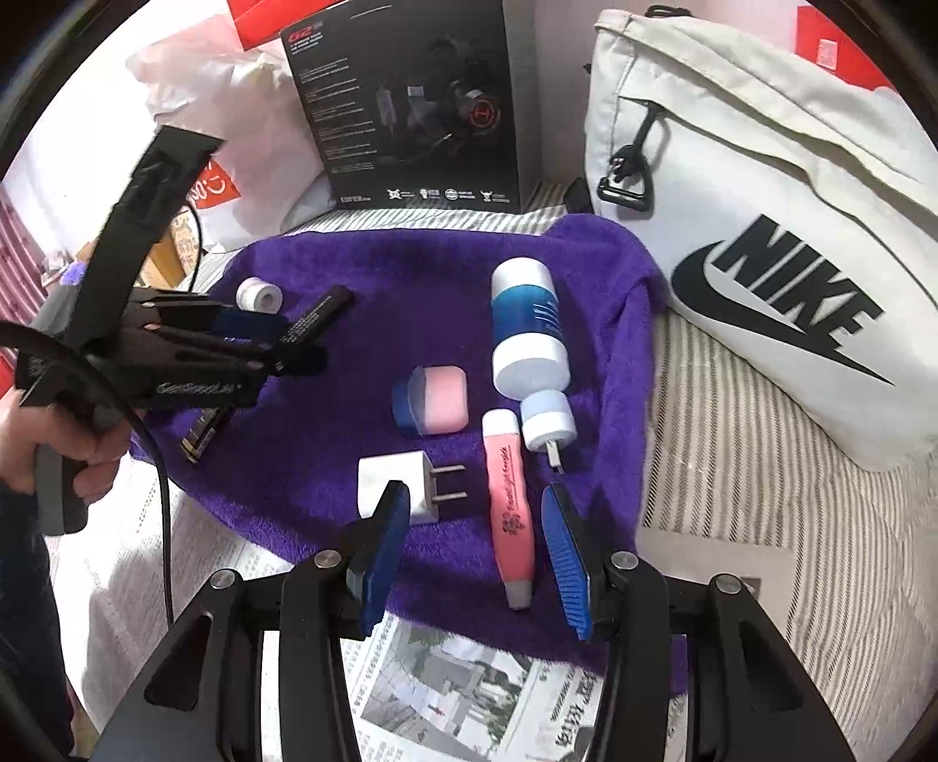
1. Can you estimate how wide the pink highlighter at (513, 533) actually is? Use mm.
15mm
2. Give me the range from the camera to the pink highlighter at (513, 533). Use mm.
134mm
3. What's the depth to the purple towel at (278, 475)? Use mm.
174mm
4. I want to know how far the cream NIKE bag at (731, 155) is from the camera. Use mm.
113mm
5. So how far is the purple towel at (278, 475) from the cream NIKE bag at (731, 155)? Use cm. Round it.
29cm
